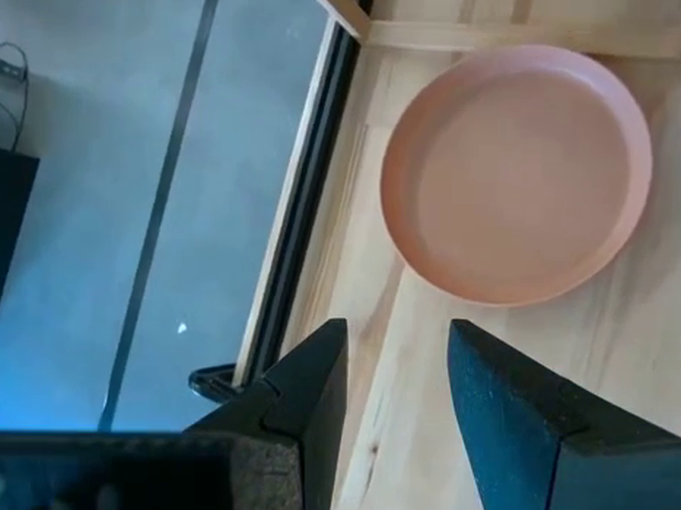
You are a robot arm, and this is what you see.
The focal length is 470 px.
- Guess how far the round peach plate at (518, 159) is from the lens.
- 14 inches.
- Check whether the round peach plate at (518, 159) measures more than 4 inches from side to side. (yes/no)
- Yes.
